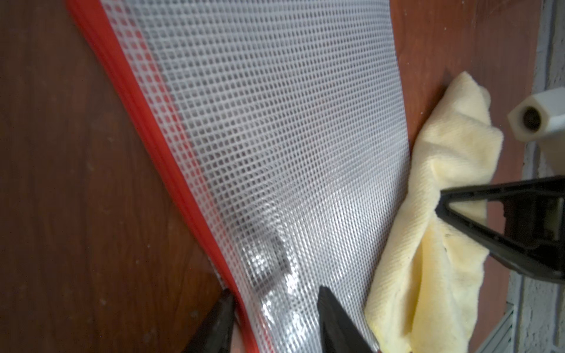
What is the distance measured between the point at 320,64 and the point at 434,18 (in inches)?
5.79

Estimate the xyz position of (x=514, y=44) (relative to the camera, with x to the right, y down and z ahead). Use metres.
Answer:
(0.346, -0.186, 0.291)

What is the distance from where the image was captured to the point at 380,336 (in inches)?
5.79

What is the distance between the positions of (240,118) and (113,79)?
46mm

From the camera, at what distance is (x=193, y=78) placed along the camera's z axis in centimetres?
8.0

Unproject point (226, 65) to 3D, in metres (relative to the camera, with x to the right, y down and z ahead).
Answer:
(-0.023, -0.046, 0.086)

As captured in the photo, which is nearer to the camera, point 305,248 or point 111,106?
point 111,106

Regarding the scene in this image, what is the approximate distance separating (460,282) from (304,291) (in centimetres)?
17.0

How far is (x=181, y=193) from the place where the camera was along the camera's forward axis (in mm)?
82

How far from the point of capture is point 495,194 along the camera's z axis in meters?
0.159

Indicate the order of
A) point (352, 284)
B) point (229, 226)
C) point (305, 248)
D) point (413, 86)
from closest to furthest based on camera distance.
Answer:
point (229, 226), point (305, 248), point (352, 284), point (413, 86)

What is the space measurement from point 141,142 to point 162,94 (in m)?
0.019

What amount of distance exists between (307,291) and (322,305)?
1.64 inches

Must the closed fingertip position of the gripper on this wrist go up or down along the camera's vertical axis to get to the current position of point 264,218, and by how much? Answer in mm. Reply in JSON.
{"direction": "up", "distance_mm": 31}

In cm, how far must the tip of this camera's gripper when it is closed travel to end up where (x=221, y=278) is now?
2.8

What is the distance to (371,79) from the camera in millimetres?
135

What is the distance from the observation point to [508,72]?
288 mm

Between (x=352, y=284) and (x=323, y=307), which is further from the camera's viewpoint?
(x=352, y=284)

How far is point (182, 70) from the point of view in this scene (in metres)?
0.078

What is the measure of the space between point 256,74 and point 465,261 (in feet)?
0.763

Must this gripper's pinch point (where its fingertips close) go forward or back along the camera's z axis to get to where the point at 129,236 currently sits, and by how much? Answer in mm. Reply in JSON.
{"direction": "back", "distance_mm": 20}

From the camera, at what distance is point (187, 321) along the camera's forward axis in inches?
3.49

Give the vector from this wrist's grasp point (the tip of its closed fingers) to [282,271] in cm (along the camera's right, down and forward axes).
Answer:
(0.2, -0.2, 1.5)

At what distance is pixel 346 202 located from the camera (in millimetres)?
131

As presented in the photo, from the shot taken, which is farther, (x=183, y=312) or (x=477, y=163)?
(x=477, y=163)

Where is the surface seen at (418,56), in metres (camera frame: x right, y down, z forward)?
(0.116, -0.095, 0.165)

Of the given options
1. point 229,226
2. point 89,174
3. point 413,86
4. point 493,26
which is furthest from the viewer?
point 493,26
